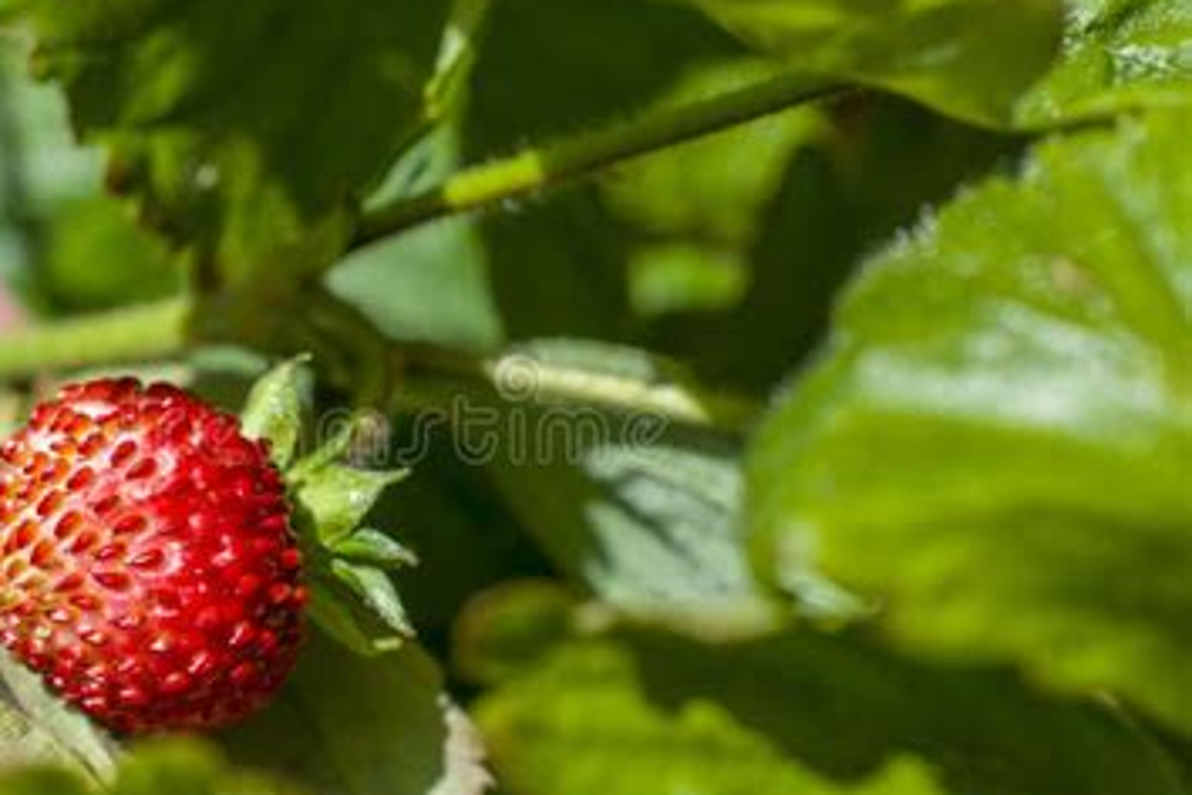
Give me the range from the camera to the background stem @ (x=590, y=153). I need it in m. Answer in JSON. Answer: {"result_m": 0.135}
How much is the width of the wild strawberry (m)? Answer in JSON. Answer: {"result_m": 0.013}
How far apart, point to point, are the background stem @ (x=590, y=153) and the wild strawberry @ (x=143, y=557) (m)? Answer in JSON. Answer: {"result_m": 0.021}
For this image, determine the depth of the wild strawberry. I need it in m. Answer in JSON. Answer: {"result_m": 0.131}
